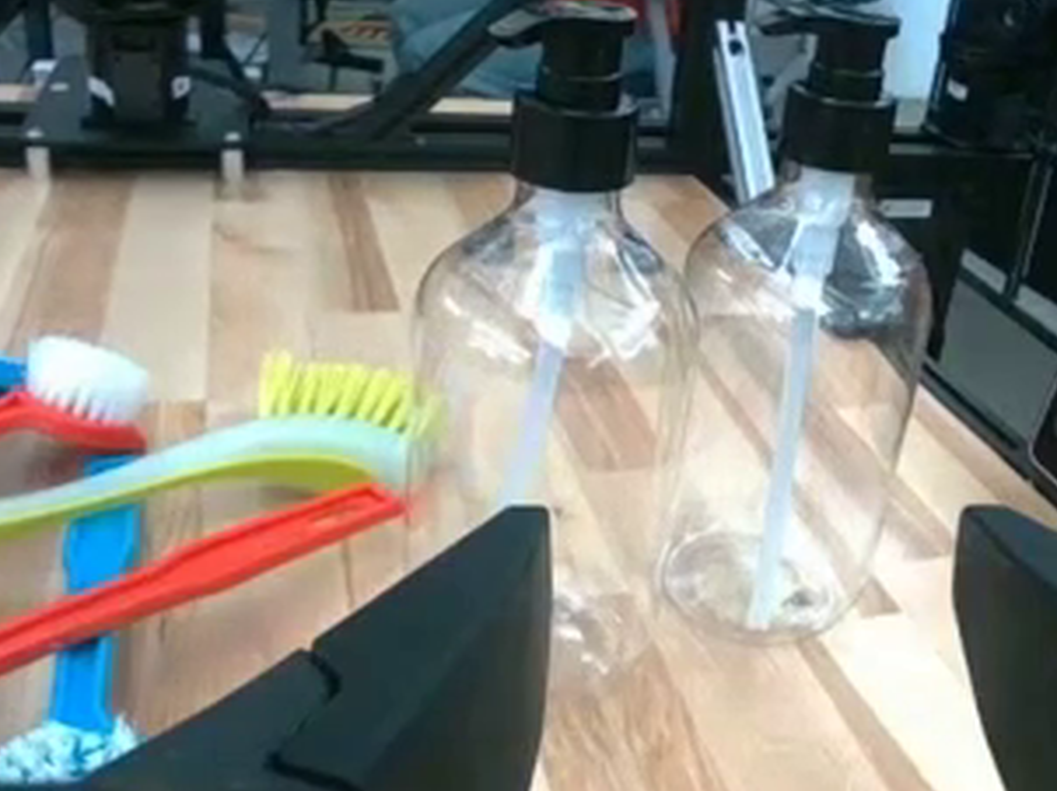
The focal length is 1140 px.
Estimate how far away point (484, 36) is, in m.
0.73
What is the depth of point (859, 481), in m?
0.34
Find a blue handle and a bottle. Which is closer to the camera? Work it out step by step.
Blue handle: pixel (103, 533), depth ≈ 35.1 cm
Bottle: pixel (810, 285), depth ≈ 30.8 cm
Compare the depths: 30.8 < 35.1
Answer: bottle
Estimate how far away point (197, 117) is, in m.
0.71
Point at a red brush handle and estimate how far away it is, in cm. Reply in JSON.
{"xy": [288, 533], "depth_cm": 34.7}
